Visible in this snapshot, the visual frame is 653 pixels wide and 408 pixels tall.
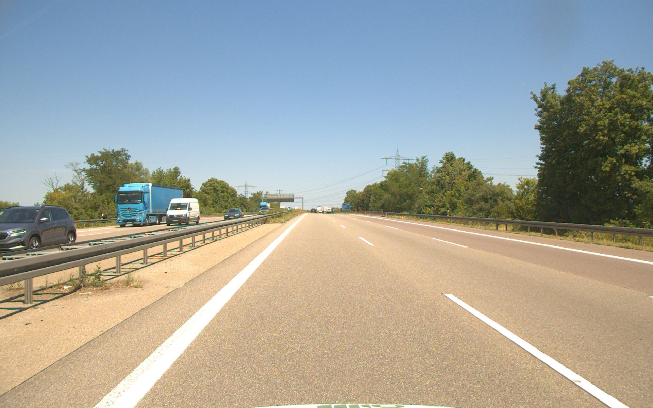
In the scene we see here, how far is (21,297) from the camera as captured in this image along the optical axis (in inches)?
367

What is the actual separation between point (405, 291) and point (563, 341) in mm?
3897

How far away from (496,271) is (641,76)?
27.8m

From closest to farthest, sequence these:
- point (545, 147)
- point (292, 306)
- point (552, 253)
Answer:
point (292, 306) < point (552, 253) < point (545, 147)

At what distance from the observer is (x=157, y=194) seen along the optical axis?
56.4 metres

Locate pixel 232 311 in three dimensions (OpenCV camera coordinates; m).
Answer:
(-1.45, 1.53, 7.97)

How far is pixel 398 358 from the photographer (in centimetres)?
553

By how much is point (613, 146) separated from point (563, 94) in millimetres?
5776

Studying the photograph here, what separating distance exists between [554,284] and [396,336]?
6078 mm

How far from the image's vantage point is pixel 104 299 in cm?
895

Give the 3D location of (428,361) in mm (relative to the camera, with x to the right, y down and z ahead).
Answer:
(974, 1546, 5524)

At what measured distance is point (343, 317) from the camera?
7.54 metres

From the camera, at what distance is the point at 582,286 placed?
36.4ft

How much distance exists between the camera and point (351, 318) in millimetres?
7523

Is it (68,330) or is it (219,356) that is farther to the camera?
(68,330)

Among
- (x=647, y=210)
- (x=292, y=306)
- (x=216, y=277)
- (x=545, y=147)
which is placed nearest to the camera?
(x=292, y=306)

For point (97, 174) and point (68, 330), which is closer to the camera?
point (68, 330)

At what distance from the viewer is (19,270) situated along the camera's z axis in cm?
766

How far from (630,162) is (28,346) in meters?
34.1

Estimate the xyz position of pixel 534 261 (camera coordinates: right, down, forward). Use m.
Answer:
(5.88, 1.70, 15.94)

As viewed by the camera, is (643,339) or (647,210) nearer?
(643,339)

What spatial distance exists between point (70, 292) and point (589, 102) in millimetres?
32242

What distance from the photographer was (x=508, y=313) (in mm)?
8044
